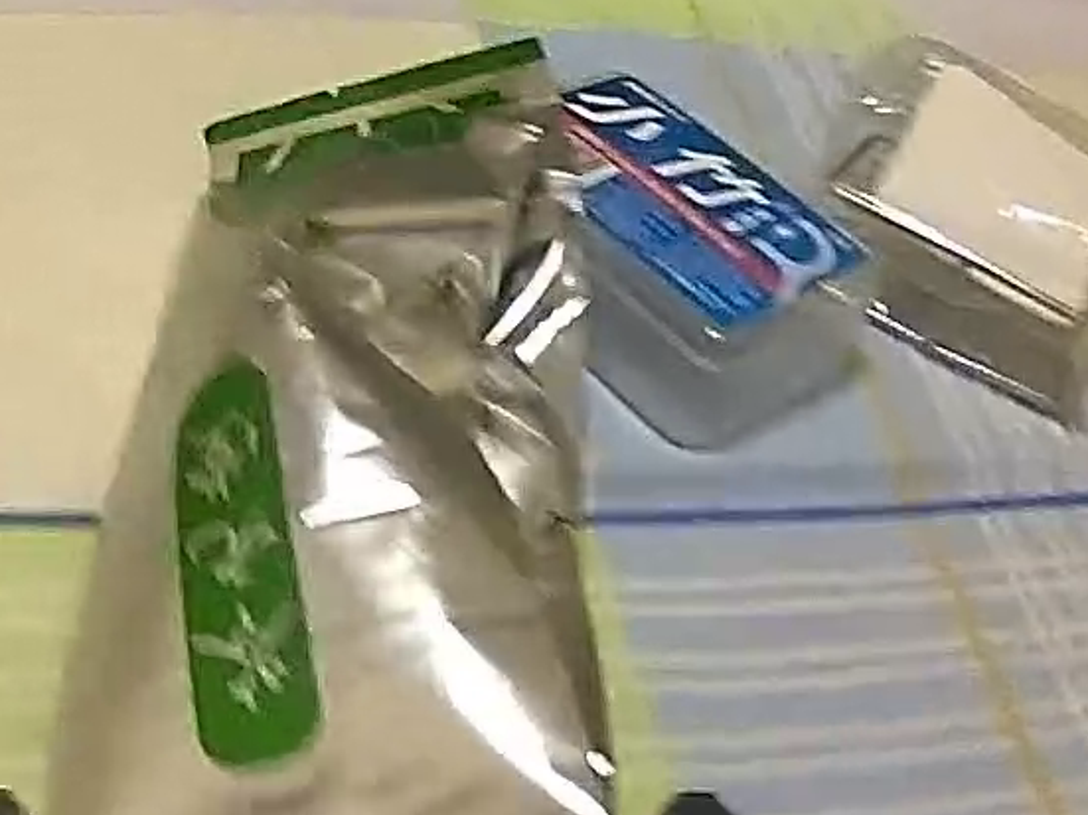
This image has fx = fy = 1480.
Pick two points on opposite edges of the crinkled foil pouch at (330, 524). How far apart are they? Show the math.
Real span ~ 7.4 cm
Edge pixels: (95, 541), (579, 507)
Span in the image = sqrt((579 - 95)**2 + (541 - 507)**2) = 485 px
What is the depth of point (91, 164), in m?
0.327
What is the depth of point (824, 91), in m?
0.391
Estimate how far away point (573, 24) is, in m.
0.397
